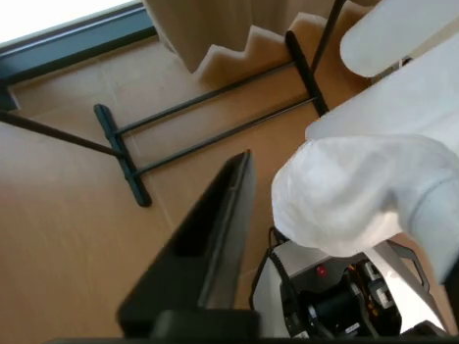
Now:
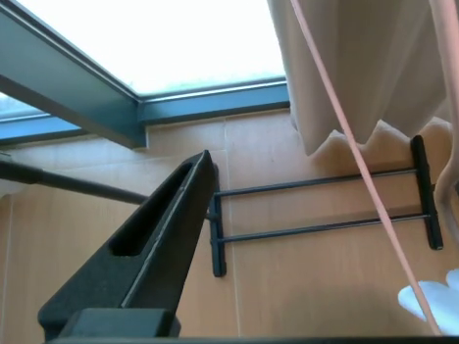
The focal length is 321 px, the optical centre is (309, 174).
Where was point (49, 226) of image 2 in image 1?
out of view
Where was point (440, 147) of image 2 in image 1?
[310, 37]
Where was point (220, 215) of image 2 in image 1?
[126, 151]
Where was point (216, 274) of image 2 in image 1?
[141, 205]
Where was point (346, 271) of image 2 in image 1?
[260, 165]
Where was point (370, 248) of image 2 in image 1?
[274, 140]
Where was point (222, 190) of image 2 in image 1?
[119, 128]
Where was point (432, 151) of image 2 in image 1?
[304, 42]
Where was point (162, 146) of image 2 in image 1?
[36, 103]
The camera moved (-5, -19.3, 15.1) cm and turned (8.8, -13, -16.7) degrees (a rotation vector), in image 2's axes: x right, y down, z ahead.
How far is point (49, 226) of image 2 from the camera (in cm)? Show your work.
Same point in image 1: out of view, so can't triangulate
Depth ≈ 119.9 cm
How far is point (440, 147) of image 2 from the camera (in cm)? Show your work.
Same point in image 1: (310, 37)
Lens distortion: small
Corrected for the turn = (310, 37) rotated by (-8.8, 13, 16.7) degrees = (414, 104)
Shift in y = 104 − 147 = -43 px
Pixels from centre = 104 − 174 = -70 px
Depth = (focal length × move down − pixels from centre × move ahead) / shift = (321 × (-19.3) − (-70) × 15.1) / (-43) = (-6195.3 − (-1057)) / (-43) = -5138.3 / (-43) = 119.5 cm
